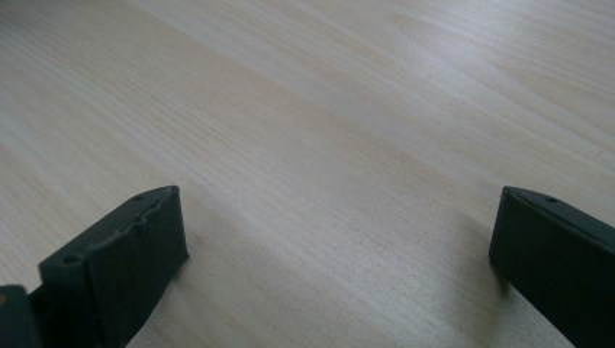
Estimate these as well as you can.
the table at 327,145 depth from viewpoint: 12 cm
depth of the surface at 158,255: 7 cm
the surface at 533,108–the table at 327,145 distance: 9 cm
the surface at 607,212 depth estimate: 11 cm
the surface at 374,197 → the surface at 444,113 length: 5 cm
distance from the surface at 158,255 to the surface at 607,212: 14 cm
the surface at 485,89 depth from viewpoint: 13 cm
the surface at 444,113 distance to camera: 12 cm
